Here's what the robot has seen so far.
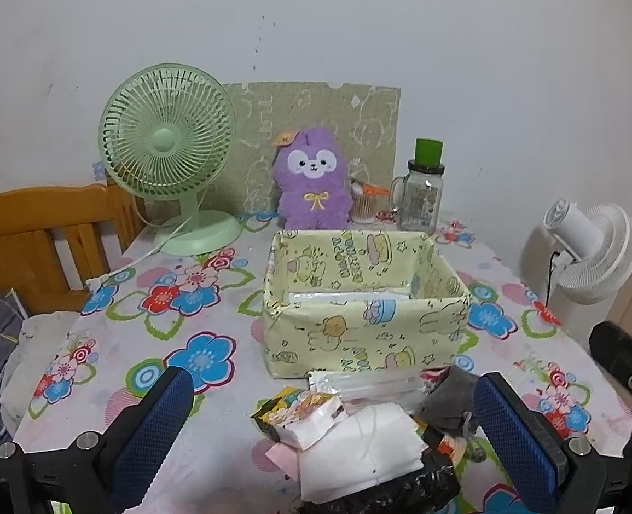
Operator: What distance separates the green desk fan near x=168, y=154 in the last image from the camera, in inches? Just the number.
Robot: 17.2
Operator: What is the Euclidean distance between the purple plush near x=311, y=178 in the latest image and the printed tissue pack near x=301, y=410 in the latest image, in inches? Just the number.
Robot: 17.5
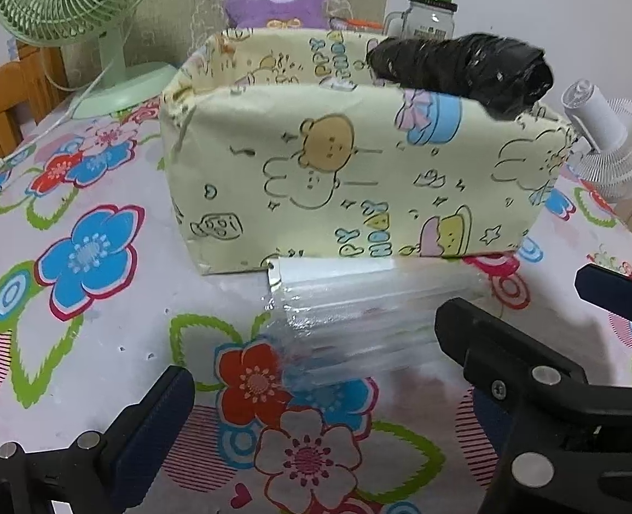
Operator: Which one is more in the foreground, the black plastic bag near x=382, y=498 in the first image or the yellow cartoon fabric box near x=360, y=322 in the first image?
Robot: black plastic bag
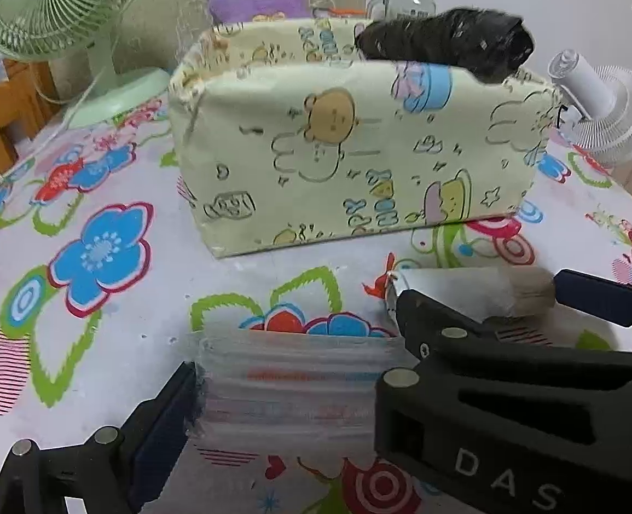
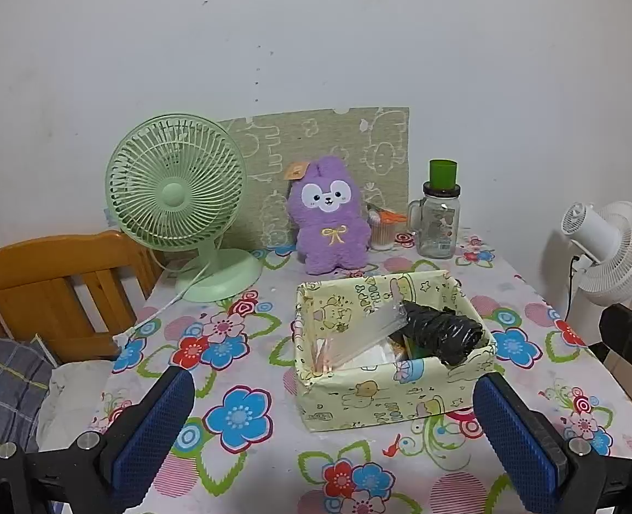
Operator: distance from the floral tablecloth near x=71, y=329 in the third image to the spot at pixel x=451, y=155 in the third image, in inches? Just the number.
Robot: 8.7
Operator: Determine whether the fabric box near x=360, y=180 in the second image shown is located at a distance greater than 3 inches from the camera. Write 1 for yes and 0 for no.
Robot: 1
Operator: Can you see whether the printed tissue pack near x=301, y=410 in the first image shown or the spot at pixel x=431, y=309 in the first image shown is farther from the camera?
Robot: spot at pixel x=431, y=309 in the first image shown
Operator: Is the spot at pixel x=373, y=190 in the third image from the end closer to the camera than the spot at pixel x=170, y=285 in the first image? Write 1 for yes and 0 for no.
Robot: 1
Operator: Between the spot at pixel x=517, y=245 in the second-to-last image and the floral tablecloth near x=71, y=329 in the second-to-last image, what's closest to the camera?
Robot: floral tablecloth near x=71, y=329 in the second-to-last image
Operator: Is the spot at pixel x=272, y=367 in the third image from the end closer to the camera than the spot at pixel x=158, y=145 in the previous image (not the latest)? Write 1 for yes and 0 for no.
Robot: 1
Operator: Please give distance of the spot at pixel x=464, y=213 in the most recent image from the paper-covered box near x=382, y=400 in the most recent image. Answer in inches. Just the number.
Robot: 23.1
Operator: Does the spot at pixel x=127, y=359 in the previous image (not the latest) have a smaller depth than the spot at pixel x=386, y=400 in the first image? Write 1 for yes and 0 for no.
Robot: 1
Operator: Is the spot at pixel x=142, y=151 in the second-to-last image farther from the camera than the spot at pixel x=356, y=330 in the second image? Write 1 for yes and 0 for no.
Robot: 1
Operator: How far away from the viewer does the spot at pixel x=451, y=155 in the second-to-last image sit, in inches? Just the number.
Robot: 5.9
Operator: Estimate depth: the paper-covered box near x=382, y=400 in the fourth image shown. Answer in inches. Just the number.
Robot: 11.6
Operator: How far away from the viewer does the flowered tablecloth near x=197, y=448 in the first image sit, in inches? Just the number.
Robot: 9.9
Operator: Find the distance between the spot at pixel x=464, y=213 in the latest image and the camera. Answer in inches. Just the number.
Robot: 29.3
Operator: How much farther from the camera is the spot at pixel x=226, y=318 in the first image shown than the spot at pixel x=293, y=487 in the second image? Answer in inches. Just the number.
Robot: 12.2
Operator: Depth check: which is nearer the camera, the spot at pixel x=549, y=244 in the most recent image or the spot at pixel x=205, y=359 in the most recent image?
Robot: spot at pixel x=205, y=359 in the most recent image
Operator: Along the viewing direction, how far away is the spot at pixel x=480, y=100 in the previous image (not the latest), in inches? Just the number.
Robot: 5.0
